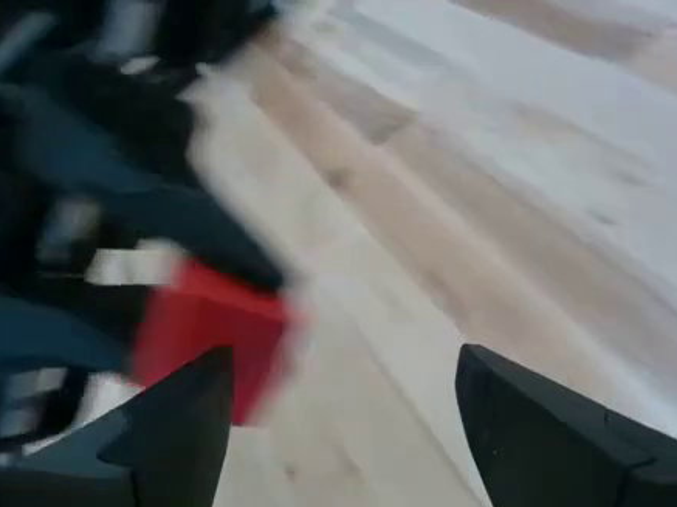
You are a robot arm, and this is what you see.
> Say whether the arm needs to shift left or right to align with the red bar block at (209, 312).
Left.
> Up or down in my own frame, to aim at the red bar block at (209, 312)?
Up.
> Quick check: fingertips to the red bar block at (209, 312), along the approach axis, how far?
~5 millimetres.
